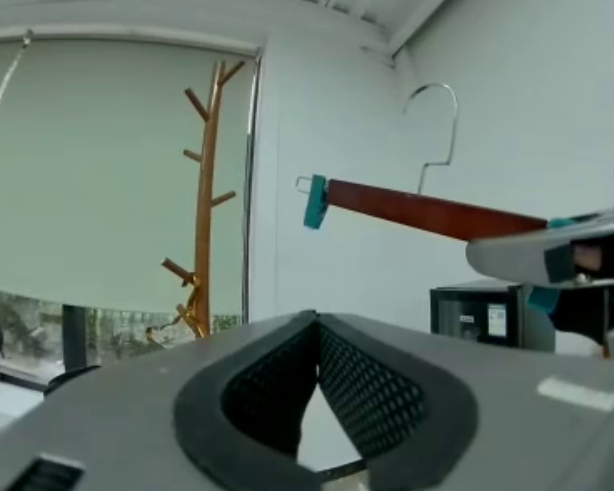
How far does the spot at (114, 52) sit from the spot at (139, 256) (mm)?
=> I get 1336 mm.
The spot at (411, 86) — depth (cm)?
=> About 143.9 cm.
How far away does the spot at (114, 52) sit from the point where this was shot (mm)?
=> Close to 1077 mm.
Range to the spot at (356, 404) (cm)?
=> Looks like 8.7 cm.
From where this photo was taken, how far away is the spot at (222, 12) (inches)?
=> Somewhere near 43.6 in.
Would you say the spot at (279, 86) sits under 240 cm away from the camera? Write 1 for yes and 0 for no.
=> 1
